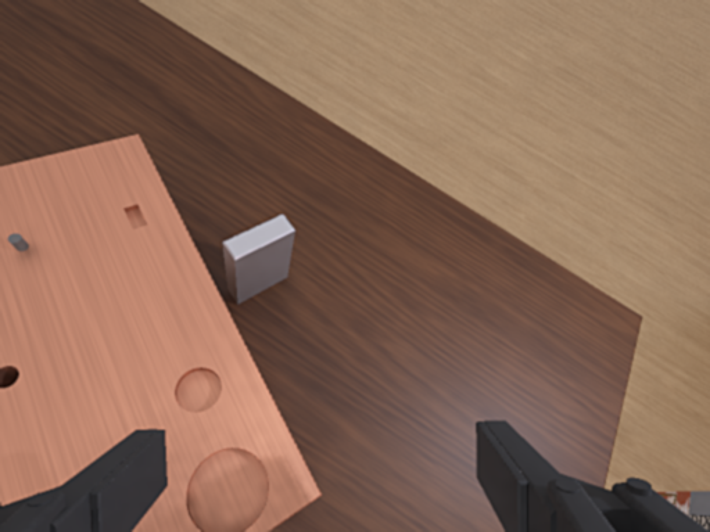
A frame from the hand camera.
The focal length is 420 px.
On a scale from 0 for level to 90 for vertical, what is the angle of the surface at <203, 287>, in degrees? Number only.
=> 0
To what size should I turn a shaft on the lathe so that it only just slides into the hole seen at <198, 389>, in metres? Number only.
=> 0.02
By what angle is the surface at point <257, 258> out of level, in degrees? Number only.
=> 90
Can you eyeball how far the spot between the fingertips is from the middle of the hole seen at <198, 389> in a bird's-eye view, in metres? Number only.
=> 0.05
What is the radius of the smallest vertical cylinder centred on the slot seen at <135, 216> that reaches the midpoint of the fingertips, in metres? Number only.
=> 0.14
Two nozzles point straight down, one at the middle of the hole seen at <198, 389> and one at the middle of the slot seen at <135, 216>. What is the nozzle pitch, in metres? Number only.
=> 0.09
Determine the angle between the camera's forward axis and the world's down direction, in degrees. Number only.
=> 31
